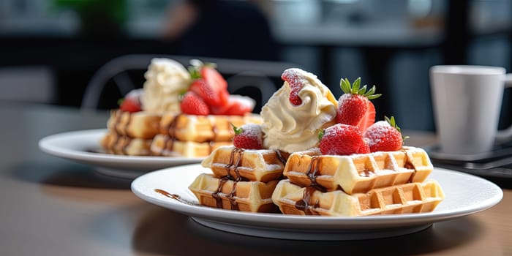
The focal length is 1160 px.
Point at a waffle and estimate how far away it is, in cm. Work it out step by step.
Pixel: (358, 200)
Opposite edges: (272, 200), (443, 197)
Size in pixels = √((443 - 272)² + (200 - 197)²) = 171 px
Actual size ≈ 11.8 cm
Distance from the camera = focal length · actual size / size in pixels = 1160 · 11.8 / 171 = 80.0 cm
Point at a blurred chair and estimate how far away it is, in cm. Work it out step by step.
Pixel: (230, 69)
Opposite edges: (89, 83), (298, 65)
Size in pixels = √((298 - 89)² + (83 - 65)²) = 210 px
Actual size ≈ 39.6 cm
Distance from the camera = focal length · actual size / size in pixels = 1160 · 39.6 / 210 = 218.7 cm
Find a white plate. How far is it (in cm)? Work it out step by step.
Pixel: (316, 223)
Opposite edges: (132, 188), (497, 202)
Size in pixels = √((497 - 132)² + (202 - 188)²) = 365 px
Actual size ≈ 24.4 cm
Distance from the camera = focal length · actual size / size in pixels = 1160 · 24.4 / 365 = 77.5 cm
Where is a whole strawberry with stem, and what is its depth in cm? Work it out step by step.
Pixel: (356, 104)
Opposite edges: (354, 81), (361, 131)
Size in pixels = √((361 - 354)² + (131 - 81)²) = 50 px
Actual size ≈ 3.6 cm
Distance from the camera = focal length · actual size / size in pixels = 1160 · 3.6 / 50 = 83.5 cm
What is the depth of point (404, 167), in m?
0.829
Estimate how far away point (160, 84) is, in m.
1.135
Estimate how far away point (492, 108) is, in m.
1.094
